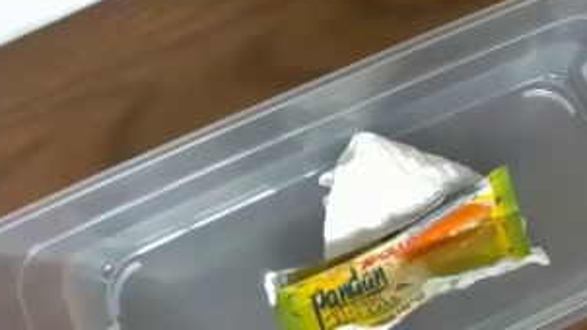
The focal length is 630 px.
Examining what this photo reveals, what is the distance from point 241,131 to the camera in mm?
320

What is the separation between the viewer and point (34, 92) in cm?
40.8

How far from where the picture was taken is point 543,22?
32.2 cm

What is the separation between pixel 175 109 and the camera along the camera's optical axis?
1.280ft

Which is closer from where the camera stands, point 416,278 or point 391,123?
point 416,278

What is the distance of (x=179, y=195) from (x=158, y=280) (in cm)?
5.2

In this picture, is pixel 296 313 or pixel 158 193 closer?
pixel 296 313

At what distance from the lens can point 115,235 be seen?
0.36 metres

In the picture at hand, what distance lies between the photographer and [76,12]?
0.41m

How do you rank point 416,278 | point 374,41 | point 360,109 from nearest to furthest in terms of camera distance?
point 416,278
point 360,109
point 374,41

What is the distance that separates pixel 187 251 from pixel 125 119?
0.09 m

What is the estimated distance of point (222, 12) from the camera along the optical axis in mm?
399

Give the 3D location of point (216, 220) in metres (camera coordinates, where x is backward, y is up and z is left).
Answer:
(-0.366, -0.032, 0.041)

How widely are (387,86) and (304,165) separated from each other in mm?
66

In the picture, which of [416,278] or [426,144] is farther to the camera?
[426,144]

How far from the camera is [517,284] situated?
331 millimetres

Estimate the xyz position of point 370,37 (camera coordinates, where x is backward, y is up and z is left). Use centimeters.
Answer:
(-38.1, 7.5, -4.7)

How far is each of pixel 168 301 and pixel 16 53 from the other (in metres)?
0.18

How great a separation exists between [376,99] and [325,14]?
7.8 centimetres

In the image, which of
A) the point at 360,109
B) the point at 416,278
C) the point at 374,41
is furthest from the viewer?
the point at 374,41

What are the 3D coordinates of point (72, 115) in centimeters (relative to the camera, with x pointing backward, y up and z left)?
(-40.0, 2.8, 12.6)

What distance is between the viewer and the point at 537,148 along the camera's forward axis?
348 mm

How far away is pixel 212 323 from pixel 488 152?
7.19 inches
